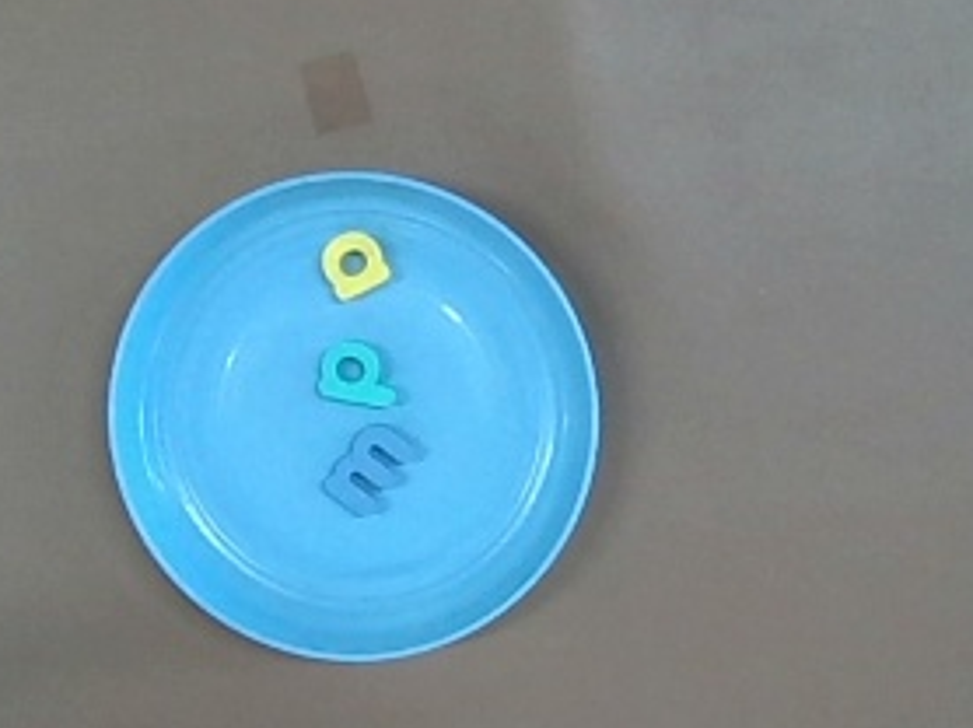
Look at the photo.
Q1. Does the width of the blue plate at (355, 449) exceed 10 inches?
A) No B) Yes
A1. A

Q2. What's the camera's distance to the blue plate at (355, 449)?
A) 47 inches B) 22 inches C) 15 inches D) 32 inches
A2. B

